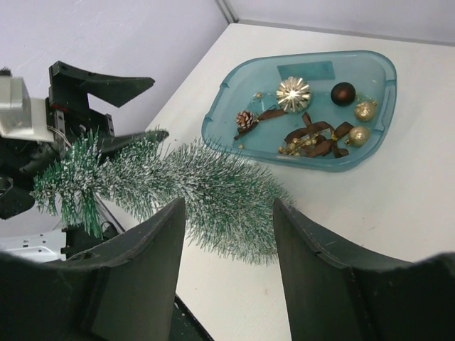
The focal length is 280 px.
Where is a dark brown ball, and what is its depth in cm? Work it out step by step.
Pixel: (343, 91)
Endpoints: (330, 94), (355, 94)
Size in the image = 355 − 330 = 25 px
Real size ≈ 4.7 cm
Distance from the camera = focal length × real size ÷ size in the image = 280 × 4.7 ÷ 25 = 52.6 cm
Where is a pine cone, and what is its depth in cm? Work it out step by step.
Pixel: (245, 117)
Endpoints: (238, 125), (251, 112)
Size in the image = √((251 − 238)² + (125 − 112)²) = 18 px
Real size ≈ 4.2 cm
Distance from the camera = focal length × real size ÷ size in the image = 280 × 4.2 ÷ 18 = 65.3 cm
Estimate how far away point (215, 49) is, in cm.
89.6
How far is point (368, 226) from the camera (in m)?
0.45
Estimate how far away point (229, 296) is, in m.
0.51
